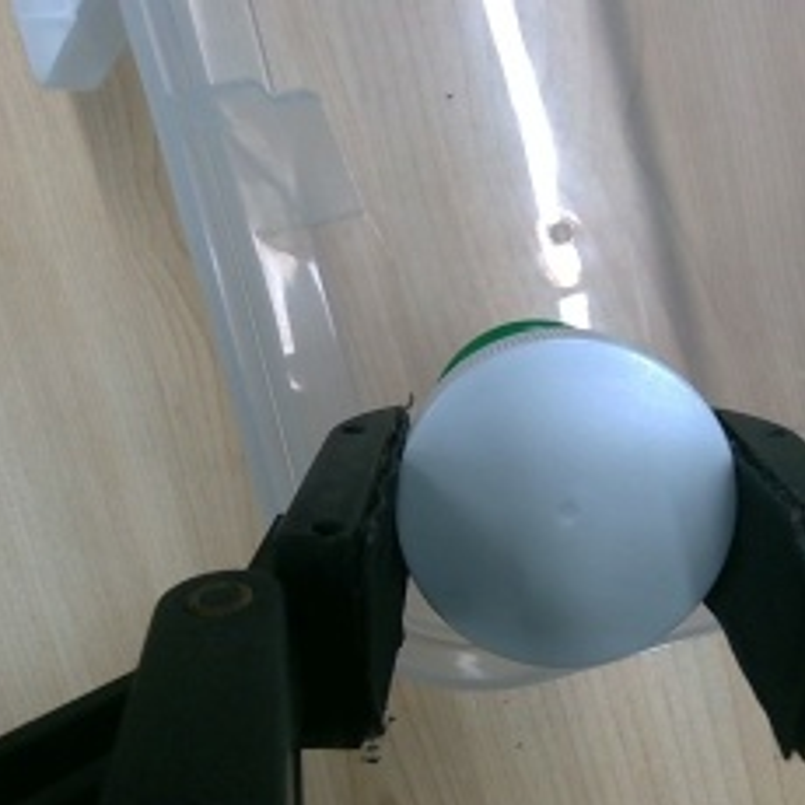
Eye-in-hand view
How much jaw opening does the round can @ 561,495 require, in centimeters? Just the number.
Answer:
3.8
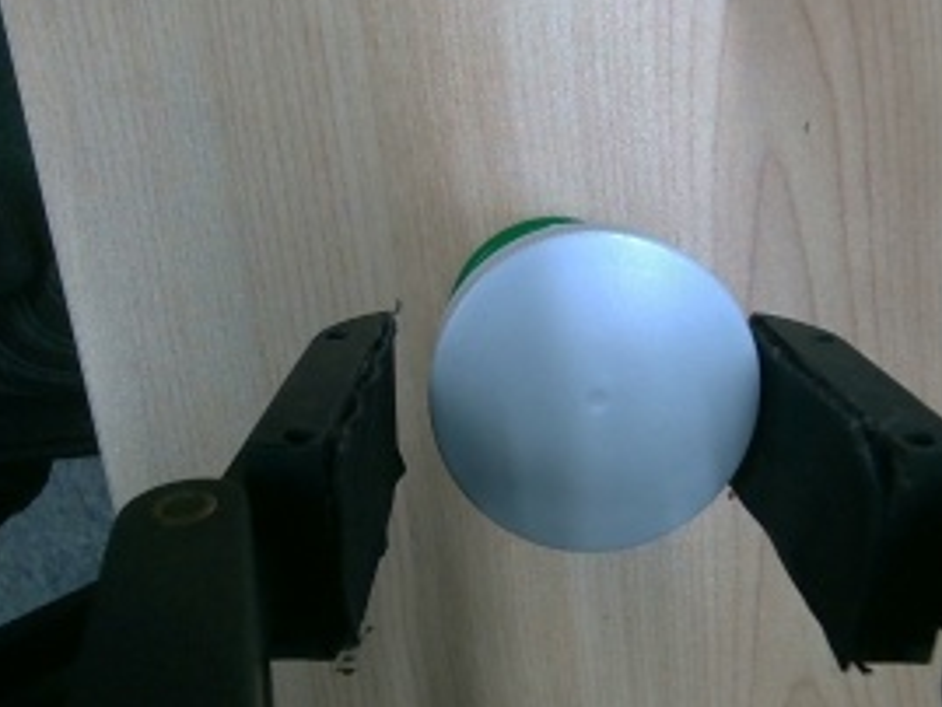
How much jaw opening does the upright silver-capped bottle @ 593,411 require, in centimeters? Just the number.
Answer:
3.7
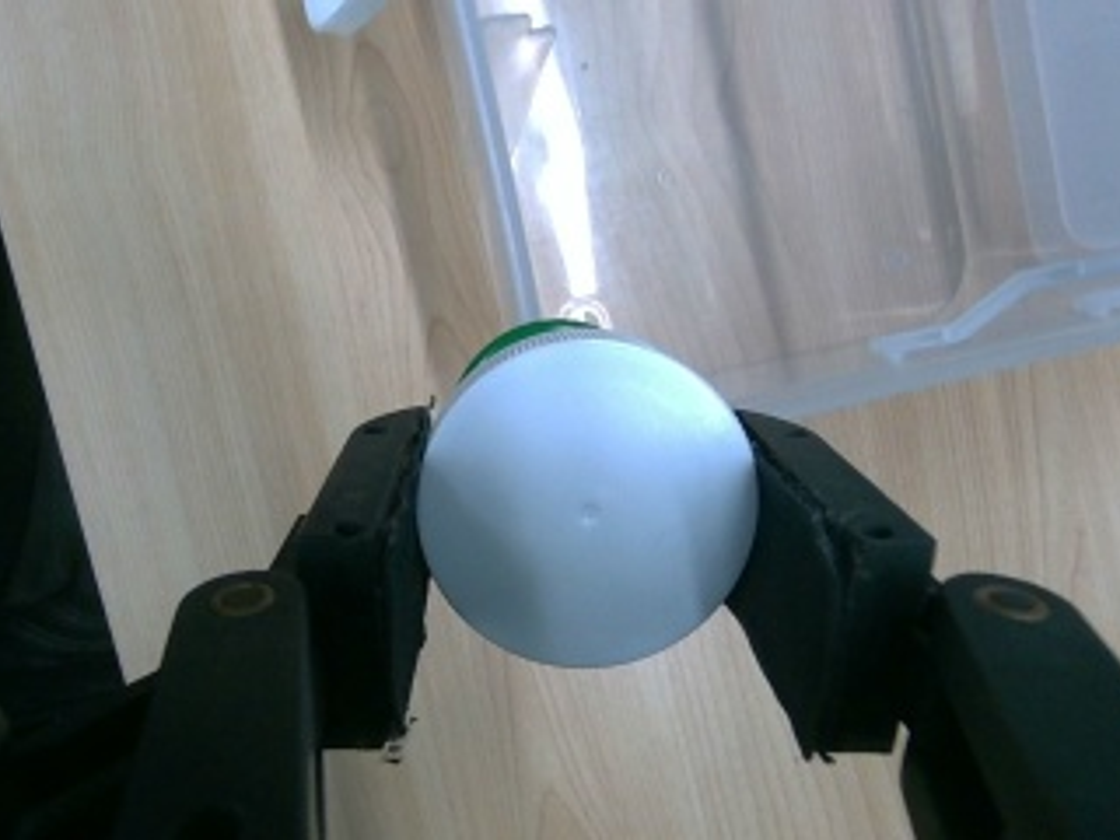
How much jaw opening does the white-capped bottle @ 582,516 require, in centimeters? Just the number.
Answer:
3.8
